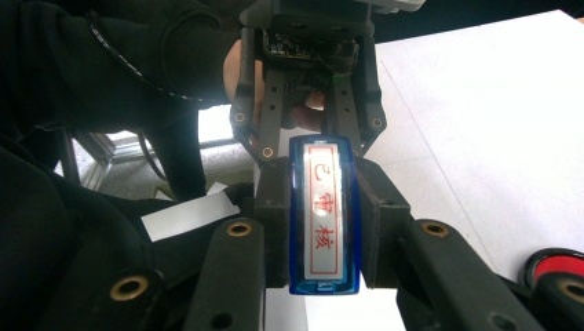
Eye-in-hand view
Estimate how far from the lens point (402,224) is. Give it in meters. 0.072 m from the camera.
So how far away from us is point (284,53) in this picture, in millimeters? About 158 mm from the camera.
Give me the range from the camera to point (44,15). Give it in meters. 0.265 m or so.
